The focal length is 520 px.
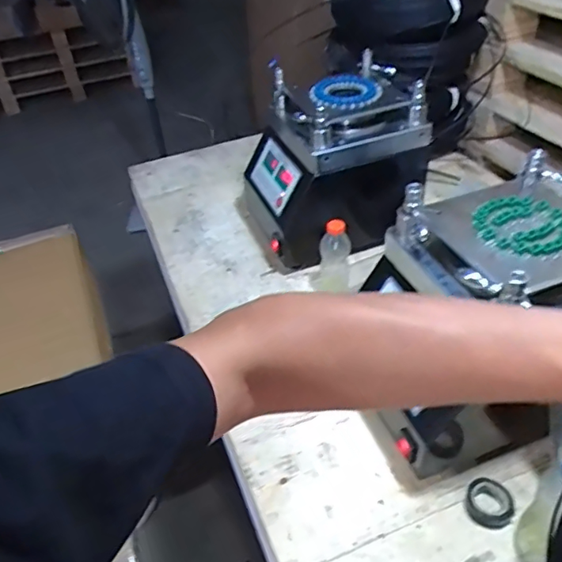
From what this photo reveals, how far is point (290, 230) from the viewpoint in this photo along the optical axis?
928 mm

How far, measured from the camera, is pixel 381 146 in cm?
87.6

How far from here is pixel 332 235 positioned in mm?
842

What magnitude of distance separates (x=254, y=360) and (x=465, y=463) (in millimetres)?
483

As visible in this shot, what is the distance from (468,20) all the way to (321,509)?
0.976 meters

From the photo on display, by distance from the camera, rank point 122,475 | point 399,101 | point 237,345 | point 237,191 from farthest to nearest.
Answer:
point 237,191 > point 399,101 > point 237,345 > point 122,475

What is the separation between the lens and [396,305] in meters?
0.307

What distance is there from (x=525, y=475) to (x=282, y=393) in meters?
0.479

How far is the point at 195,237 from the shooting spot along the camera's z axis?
110.8 centimetres

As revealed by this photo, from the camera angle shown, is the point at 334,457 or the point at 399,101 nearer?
the point at 334,457

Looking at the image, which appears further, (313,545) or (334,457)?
(334,457)

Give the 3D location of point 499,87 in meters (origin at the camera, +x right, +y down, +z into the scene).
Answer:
(0.545, -0.483, 1.308)

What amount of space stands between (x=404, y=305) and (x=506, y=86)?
1.217 meters

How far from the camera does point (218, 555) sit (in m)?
1.339

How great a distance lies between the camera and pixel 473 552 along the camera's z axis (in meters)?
0.584

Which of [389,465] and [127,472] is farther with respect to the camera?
[389,465]

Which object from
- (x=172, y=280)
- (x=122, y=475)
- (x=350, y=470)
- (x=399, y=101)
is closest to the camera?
(x=122, y=475)

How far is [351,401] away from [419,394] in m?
0.041

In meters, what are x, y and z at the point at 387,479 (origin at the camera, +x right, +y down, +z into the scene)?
(0.133, 0.248, 0.654)

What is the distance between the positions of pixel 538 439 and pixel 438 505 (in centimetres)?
16.6

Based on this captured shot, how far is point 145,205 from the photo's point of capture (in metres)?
1.226

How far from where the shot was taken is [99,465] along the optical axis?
0.764ft

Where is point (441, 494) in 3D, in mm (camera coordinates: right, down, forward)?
(195, 259, 636)
